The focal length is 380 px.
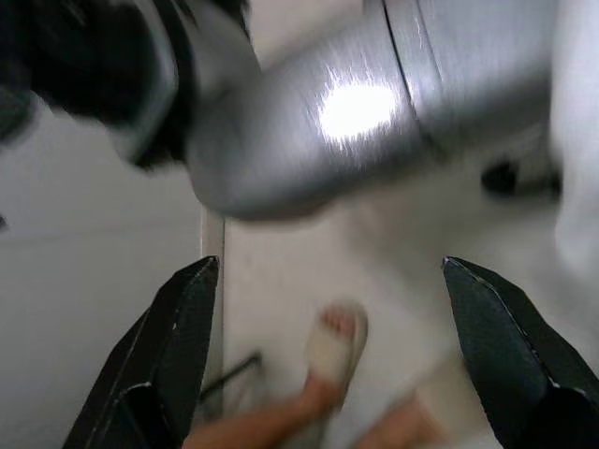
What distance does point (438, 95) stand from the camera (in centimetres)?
13.9

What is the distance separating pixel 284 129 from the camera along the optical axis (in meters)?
0.168

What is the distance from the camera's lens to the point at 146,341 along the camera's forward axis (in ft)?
0.238

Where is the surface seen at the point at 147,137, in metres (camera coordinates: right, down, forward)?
(-0.081, -0.043, 0.199)

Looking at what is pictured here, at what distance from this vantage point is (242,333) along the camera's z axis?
89.3cm

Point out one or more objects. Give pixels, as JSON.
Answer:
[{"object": "slipper", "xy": [331, 351]}]

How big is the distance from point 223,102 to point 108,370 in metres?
0.148

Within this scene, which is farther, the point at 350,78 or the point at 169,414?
the point at 350,78

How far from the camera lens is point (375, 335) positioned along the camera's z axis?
28.89 inches

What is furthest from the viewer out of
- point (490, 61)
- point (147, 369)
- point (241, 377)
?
point (241, 377)

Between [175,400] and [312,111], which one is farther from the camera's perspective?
[312,111]

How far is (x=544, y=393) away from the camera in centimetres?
6.8

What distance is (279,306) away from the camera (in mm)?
856

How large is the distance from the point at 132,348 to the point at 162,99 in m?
0.148

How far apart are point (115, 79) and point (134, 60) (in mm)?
13

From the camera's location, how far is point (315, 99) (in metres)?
0.159

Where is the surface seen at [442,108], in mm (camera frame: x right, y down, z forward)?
(51, -41, 141)
